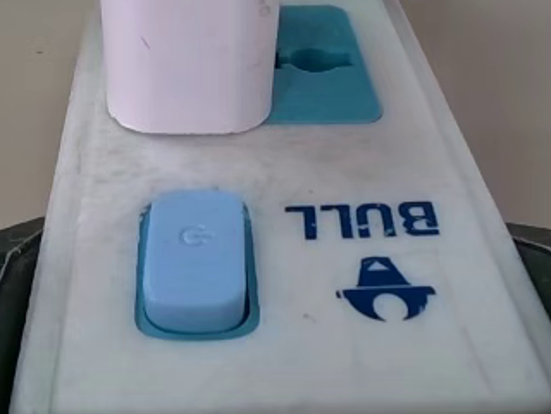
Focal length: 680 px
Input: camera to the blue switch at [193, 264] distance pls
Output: 0.070 m.
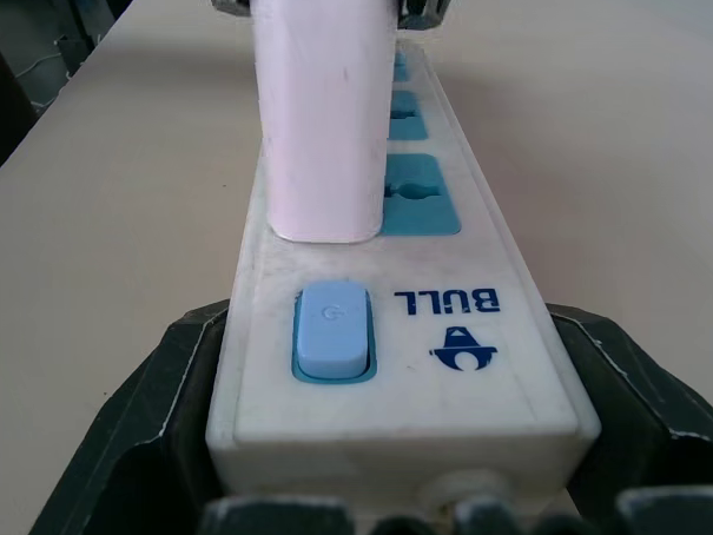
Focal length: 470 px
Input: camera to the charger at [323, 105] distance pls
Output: 0.072 m.
